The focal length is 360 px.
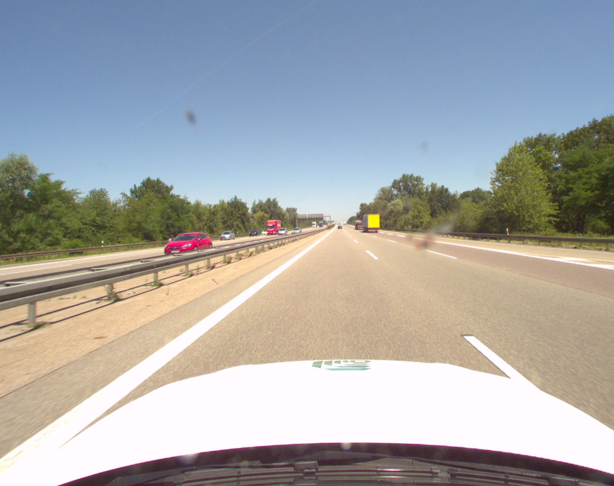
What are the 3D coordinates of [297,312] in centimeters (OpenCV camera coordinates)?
(-13, 121, 653)

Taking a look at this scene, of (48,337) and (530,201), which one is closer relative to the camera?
(48,337)

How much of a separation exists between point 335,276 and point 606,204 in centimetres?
4639

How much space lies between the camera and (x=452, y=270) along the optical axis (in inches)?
467

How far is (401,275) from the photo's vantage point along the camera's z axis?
11.0 metres

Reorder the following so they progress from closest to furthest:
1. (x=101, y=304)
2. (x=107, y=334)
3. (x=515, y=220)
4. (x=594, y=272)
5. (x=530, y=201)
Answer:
(x=107, y=334) < (x=101, y=304) < (x=594, y=272) < (x=530, y=201) < (x=515, y=220)

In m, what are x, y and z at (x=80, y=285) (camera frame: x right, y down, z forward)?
(-4.05, 0.75, 6.95)

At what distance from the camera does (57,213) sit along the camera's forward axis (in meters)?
39.1

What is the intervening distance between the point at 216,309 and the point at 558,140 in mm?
88550

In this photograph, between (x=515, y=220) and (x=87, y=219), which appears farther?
(x=87, y=219)

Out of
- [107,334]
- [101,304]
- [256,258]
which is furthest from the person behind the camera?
[256,258]

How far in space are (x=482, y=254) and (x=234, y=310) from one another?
15553 millimetres

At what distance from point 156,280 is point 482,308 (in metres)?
9.36

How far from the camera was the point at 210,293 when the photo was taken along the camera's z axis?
8754 millimetres

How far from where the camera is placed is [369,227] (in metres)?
77.0

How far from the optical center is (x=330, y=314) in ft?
20.5

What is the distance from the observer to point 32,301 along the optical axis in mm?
5911

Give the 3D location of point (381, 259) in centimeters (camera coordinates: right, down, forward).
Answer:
(344, 74, 1614)

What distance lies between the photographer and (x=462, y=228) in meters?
47.0

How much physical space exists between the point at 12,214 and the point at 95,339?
127 ft

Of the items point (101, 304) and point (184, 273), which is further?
point (184, 273)

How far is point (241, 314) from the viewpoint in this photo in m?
6.56

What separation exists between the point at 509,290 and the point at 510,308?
1998 millimetres
